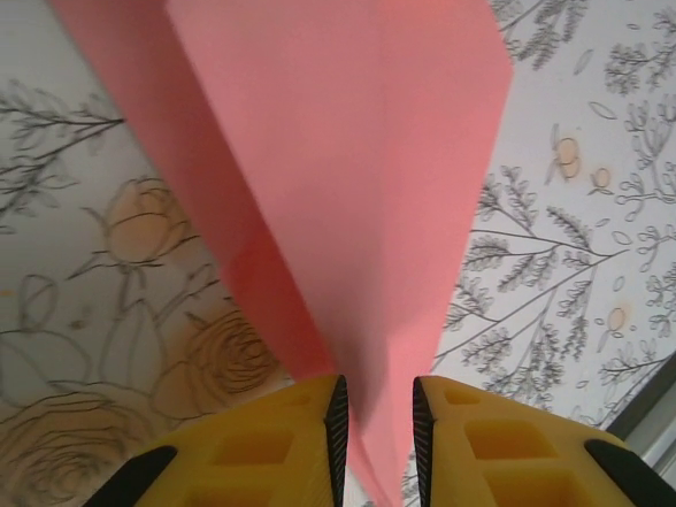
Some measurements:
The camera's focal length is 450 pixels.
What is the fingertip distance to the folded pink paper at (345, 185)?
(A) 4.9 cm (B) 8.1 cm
A

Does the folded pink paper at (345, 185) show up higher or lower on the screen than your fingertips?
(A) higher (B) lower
A

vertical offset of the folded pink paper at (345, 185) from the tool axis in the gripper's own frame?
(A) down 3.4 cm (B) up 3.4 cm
B

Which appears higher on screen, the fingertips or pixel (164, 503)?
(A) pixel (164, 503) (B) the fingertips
B

